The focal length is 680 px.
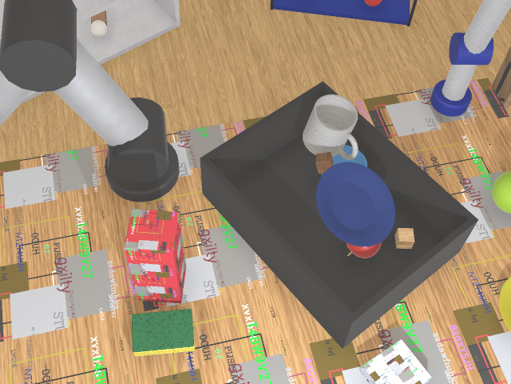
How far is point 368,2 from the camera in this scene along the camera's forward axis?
2.53 meters

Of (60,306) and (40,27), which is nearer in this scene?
(40,27)

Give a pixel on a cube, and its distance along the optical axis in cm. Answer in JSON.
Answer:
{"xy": [404, 238], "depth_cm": 125.7}

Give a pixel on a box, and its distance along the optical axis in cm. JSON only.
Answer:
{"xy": [156, 255], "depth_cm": 105.9}

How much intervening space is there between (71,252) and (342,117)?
56.2cm

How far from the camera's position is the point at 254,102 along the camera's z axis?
2.31m

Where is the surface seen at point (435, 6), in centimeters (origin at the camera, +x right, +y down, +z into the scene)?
(68.2, -70.1, 259.3)

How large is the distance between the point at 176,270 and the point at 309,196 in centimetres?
34.5

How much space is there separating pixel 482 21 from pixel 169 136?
0.64 meters

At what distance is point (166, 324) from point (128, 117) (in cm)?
35.9

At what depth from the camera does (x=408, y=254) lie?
1.27 m

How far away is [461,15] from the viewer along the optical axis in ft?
8.44

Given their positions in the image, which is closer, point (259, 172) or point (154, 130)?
point (154, 130)

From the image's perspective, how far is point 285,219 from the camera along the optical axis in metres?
1.30

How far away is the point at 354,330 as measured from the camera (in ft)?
3.72

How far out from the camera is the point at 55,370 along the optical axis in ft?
3.74

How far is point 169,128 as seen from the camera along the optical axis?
2245mm

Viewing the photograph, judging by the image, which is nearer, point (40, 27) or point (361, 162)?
point (40, 27)

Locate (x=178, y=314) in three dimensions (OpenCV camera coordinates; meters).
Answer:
(-0.132, 0.209, 1.169)
